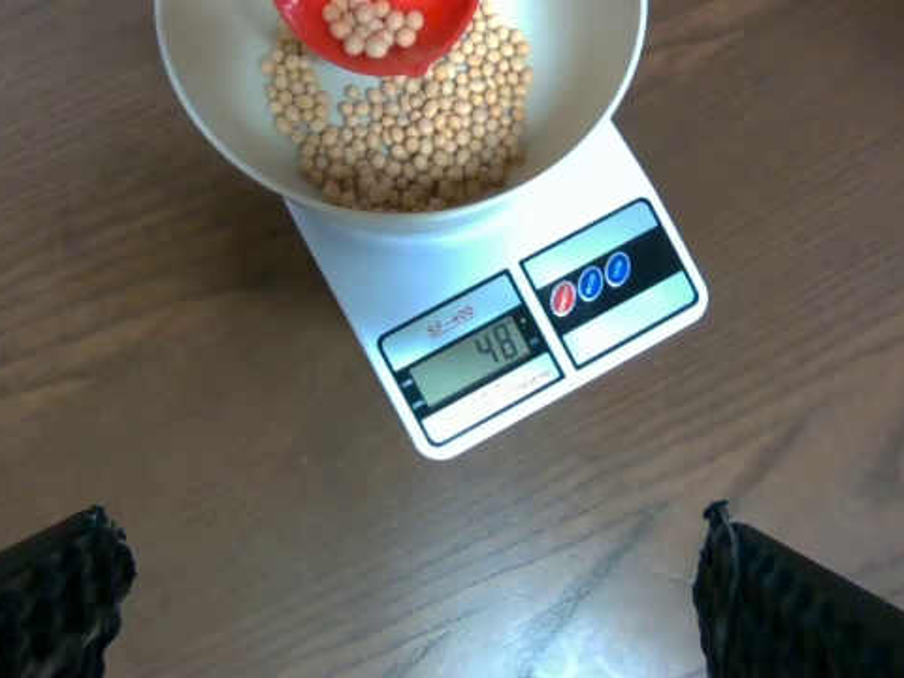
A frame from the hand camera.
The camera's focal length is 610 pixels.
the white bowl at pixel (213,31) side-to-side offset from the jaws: Left by 3.0 in
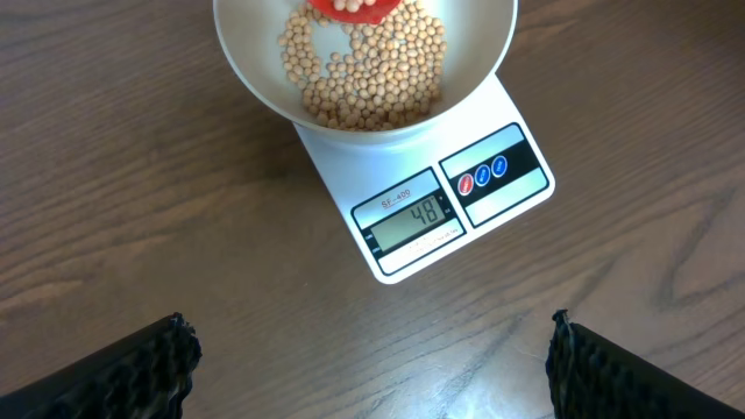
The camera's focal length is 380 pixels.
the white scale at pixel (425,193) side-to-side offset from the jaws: Right by 1.4 in
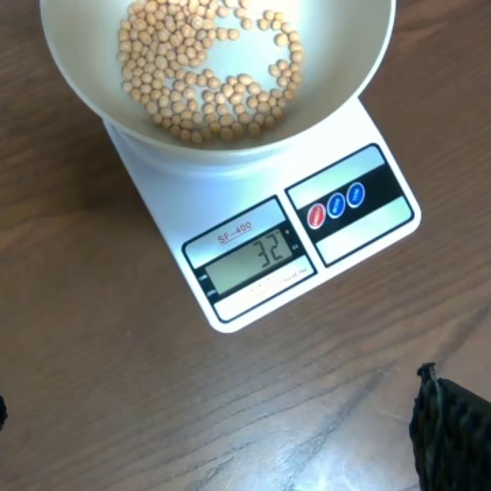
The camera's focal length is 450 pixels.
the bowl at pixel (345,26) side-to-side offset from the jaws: Right by 2.9 in
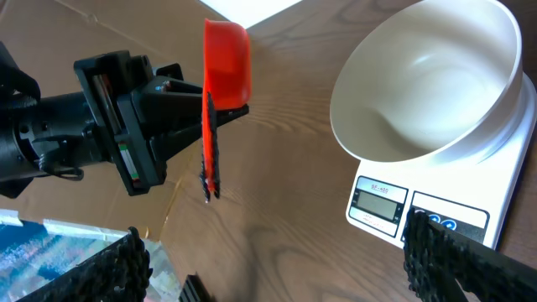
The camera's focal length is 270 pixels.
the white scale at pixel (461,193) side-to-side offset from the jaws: Right by 7.1 in
